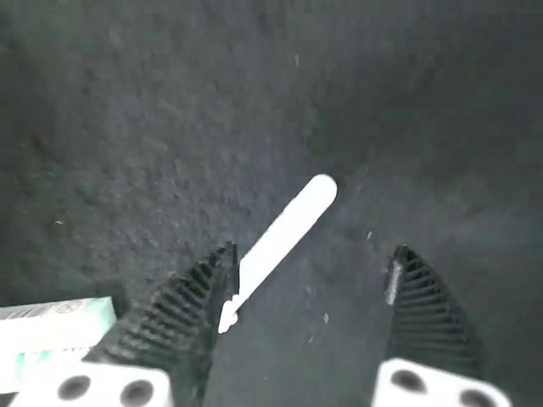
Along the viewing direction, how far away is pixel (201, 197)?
That's 17.9 cm.
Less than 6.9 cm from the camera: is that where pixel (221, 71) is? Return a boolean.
False
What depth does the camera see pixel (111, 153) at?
The camera is 17.6 cm from pixel (111, 153).
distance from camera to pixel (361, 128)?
16.4 cm from the camera.
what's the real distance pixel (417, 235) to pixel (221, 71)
Estimated: 11.4 cm.
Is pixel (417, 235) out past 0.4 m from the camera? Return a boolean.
False
